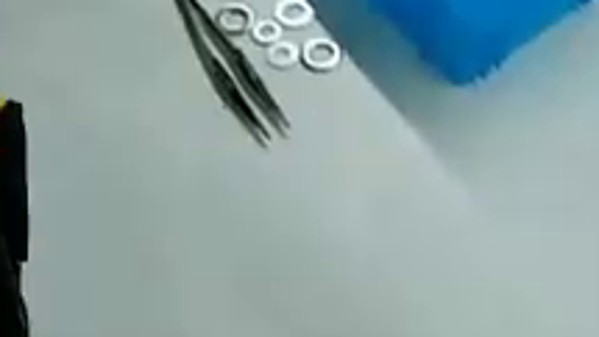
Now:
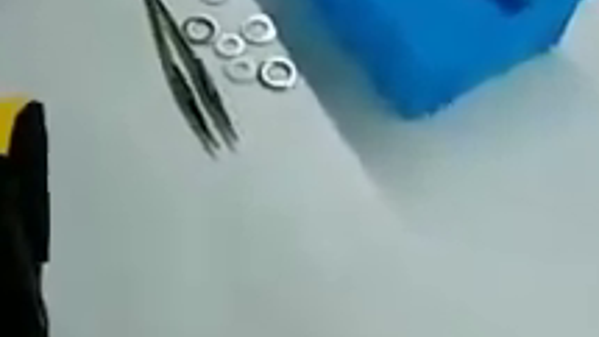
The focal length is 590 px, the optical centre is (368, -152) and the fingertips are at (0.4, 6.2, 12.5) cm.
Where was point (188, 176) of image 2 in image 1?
[236, 167]
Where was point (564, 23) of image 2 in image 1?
out of view
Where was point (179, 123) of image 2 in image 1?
[224, 115]
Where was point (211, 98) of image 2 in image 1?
[255, 87]
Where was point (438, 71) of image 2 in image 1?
[483, 33]
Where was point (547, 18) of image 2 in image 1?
out of view
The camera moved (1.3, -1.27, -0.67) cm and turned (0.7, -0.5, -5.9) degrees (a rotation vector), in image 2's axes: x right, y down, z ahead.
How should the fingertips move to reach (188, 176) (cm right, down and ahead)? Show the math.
Match in image 1: (236, 167)
Lens distortion: too large to triangulate
Depth by eye ≈ 21.2 cm
Right of the camera ≈ -7.6 cm
Down from the camera ≈ 13.8 cm
From the fingertips = (right, down, depth) − fingertips = (-7.6, 13.8, 21.2) − (0.4, 6.2, 12.5) = (-8.0, 7.6, 8.7) cm
If I closed now, would that point be between the fingertips? no
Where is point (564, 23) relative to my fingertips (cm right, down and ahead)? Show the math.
Match in image 1: out of view, so can't triangulate
Depth by eye ≈ 28.3 cm
Right of the camera ≈ 10.1 cm
Down from the camera ≈ 9.0 cm
From the fingertips = (right, down, depth) − fingertips = (10.1, 9.0, 28.3) − (0.4, 6.2, 12.5) = (9.7, 2.8, 15.8) cm
If I closed now, would that point be between the fingertips? no
